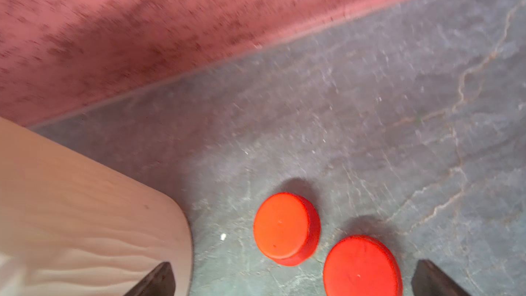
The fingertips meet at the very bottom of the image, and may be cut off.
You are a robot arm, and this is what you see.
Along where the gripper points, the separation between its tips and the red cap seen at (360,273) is 8.3 cm.
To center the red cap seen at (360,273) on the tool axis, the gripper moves 6.0 cm to the right and 10.9 cm down.
